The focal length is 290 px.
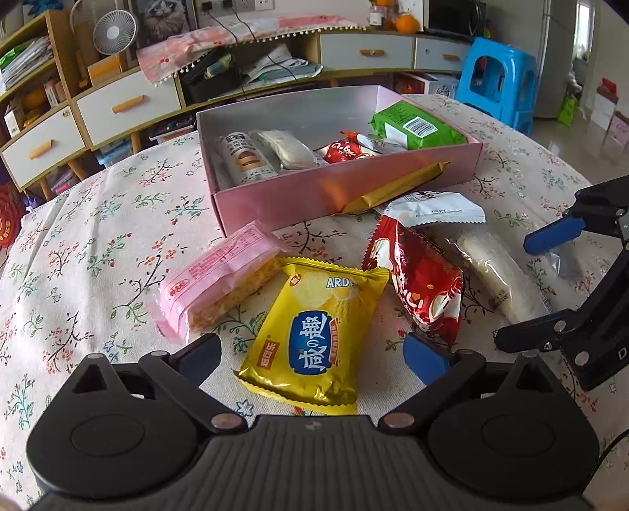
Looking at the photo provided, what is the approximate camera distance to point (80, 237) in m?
0.23

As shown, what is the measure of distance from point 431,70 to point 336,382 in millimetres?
1535

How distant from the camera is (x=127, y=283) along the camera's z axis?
0.19 metres

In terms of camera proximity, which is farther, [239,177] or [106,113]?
[106,113]

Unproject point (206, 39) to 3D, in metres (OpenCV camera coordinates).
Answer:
(-0.361, -0.784, 0.728)

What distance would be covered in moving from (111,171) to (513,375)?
1.451 ft

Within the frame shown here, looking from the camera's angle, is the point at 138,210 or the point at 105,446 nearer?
the point at 105,446

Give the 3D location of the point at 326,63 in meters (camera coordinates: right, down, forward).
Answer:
(0.056, -0.802, 0.949)

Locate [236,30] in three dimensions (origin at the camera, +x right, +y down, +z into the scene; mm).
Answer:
(-264, -836, 753)

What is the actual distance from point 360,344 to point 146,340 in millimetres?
131

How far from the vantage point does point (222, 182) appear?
0.725 feet

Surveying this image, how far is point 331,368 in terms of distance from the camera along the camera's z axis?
0.421ft

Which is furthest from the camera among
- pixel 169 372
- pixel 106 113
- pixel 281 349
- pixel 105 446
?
pixel 106 113

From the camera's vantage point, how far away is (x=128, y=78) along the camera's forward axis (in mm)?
677

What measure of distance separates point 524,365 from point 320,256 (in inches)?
5.75

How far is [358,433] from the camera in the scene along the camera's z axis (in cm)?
5.6

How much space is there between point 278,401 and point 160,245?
0.16 metres

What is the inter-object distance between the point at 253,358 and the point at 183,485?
0.326ft

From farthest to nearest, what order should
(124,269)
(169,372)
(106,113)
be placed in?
(106,113)
(124,269)
(169,372)

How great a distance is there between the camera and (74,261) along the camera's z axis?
0.21 meters

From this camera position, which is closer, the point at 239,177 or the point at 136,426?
the point at 136,426

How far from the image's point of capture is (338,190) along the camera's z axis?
0.697 feet

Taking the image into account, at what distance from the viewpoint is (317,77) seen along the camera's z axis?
97.5cm
